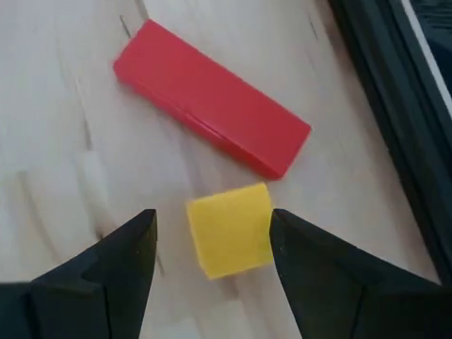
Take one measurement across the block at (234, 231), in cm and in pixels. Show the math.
True span ≈ 2.9 cm
Edges: (225, 192), (244, 270)
Span in the image = √((244 − 225)² + (270 − 192)²) = 80 px
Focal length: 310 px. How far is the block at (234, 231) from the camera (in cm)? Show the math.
Distance = focal length × true span ÷ span in the image = 310 × 2.9 ÷ 80 = 11.2 cm
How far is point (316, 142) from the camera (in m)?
0.15
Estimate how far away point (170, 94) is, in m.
0.13
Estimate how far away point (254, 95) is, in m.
0.14
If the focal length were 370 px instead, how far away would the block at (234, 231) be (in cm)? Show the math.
Distance = focal length × true span ÷ span in the image = 370 × 2.9 ÷ 80 = 13.4 cm
